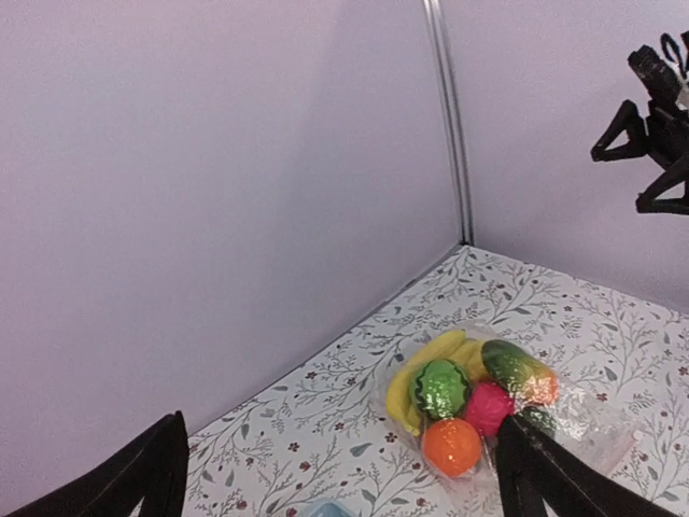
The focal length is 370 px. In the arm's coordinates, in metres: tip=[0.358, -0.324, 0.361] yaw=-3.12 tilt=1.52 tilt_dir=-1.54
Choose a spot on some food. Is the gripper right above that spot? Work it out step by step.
Food: pixel (450, 446)
Spot straight below the gripper: below the image
Offset right in the image ≈ 0.064 m
Offset up in the image ≈ 0.162 m
Image right, in the arm's axes = (cos(yaw), sin(yaw)) = (cos(-3.12), sin(-3.12)) = (-1.000, -0.022)
Image up, in the arm's axes = (-sin(yaw), cos(yaw)) = (0.022, -1.000)
Move = offset right * image right + offset up * image up = 0.064 * (-1.000, -0.022) + 0.162 * (0.022, -1.000) = (-0.060, -0.163) m
Target = tip + move = (0.358, -0.324) + (-0.060, -0.163) = (0.298, -0.487) m
Distance to move = sqrt((-0.060)^2 + (-0.163)^2) = 0.174 m
Lined up (within 0.02 m)? 0.174 >= 0.02, so no
